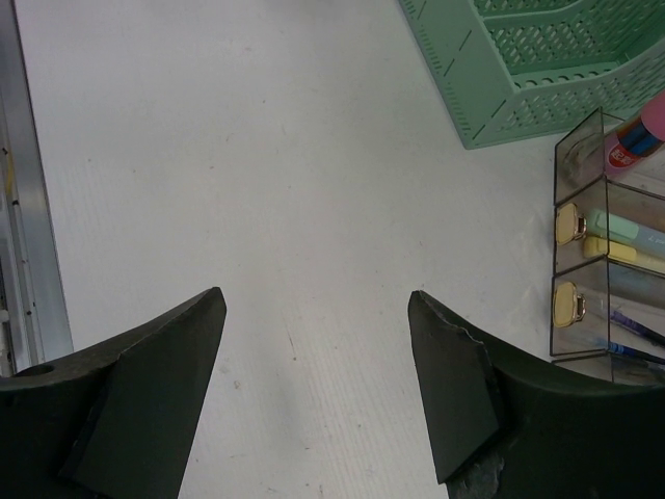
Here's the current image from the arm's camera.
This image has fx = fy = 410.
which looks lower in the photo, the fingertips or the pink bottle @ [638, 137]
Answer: In the photo, the fingertips appear lower than the pink bottle @ [638, 137].
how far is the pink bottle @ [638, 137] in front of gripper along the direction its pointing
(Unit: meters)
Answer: Still 0.228 m.
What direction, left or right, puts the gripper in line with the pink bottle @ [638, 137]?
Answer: Right, judging by the image.
